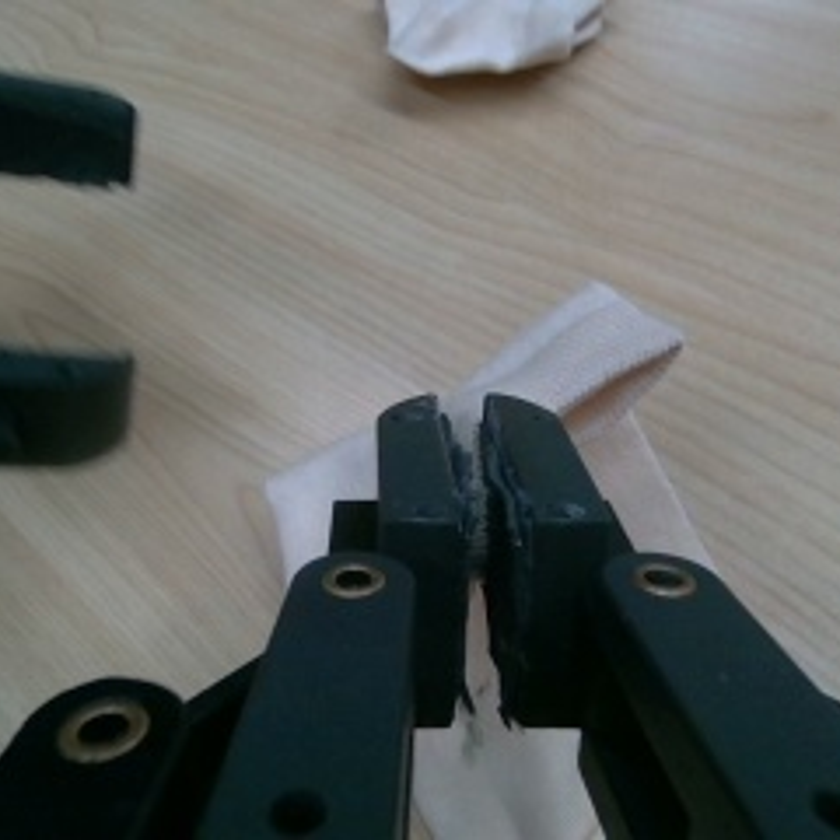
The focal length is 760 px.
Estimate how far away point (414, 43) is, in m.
0.276
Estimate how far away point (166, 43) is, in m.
0.338
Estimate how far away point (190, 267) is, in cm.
25.3
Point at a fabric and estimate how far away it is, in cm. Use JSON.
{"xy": [449, 36], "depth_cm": 27.5}
